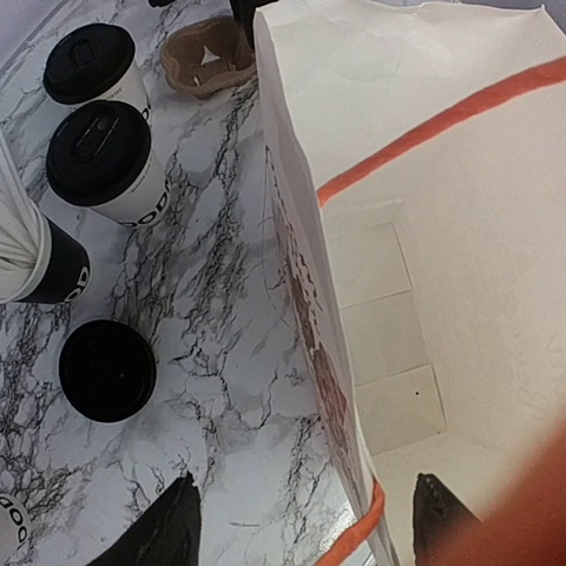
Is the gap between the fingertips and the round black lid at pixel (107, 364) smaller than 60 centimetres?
Yes

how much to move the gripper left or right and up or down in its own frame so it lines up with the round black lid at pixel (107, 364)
Left: 17.6 centimetres and down: 10.9 centimetres

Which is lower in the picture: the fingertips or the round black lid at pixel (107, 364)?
The fingertips

